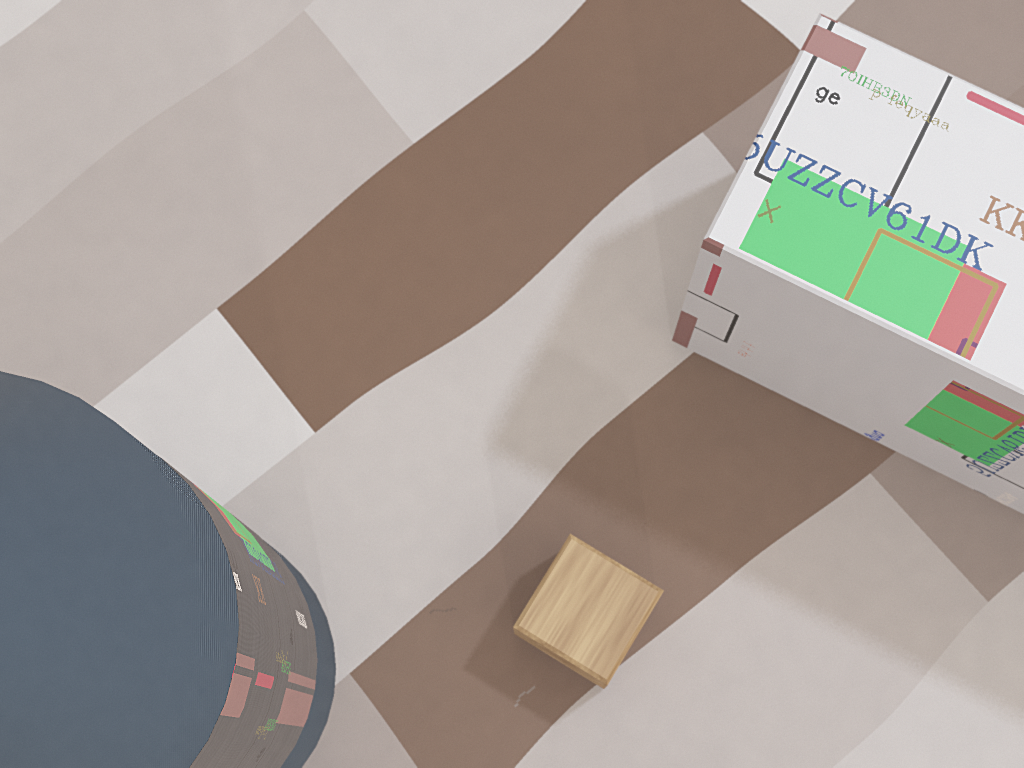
Say the depth of the cube near 587,611. Use mm. Format: JSON
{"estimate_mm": 430}
Estimate the camera's range to the surface at 818,703. Use mm. Format: JSON
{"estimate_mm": 451}
Tell me the distance from the viewpoint to the surface at 955,69. Use mm. Format: JSON
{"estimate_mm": 484}
